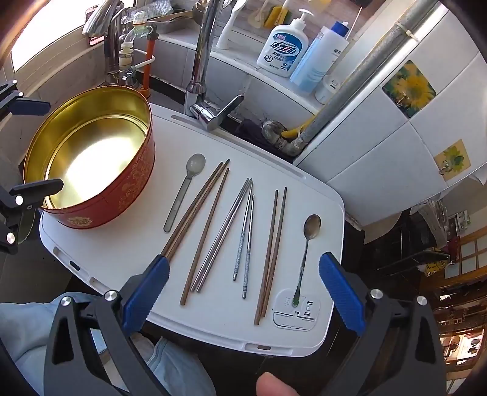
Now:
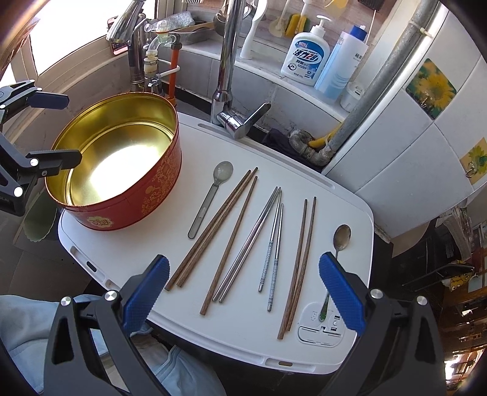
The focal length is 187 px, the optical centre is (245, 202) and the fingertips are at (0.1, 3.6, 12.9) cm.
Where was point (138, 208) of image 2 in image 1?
[115, 206]
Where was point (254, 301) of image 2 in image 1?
[229, 290]
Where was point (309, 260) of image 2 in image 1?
[280, 249]
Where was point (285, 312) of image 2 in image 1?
[260, 299]
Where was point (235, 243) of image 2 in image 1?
[209, 234]
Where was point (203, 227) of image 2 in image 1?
[178, 220]
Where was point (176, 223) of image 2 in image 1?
[151, 217]
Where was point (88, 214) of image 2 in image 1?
[68, 215]
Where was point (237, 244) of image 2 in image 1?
[210, 235]
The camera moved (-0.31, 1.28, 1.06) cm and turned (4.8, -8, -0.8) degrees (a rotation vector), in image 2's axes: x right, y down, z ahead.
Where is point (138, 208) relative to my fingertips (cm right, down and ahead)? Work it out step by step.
In image 1: (115, 206)
Lens distortion: too large to triangulate
Estimated depth ≈ 23.3 cm
Right of the camera ≈ -15.2 cm
Down from the camera ≈ 0.9 cm
Offset = (right, down, depth) - fingertips = (-15.2, 0.9, 23.3) - (0.1, 3.6, 12.9) = (-15.3, -2.7, 10.4) cm
Between the fingers? no
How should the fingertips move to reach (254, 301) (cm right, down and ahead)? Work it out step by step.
In image 1: (229, 290)
Lens distortion: too large to triangulate
Estimated depth ≈ 24.1 cm
Right of the camera ≈ 1.3 cm
Down from the camera ≈ 14.2 cm
Offset = (right, down, depth) - fingertips = (1.3, 14.2, 24.1) - (0.1, 3.6, 12.9) = (1.2, 10.6, 11.2) cm
Between the fingers? no
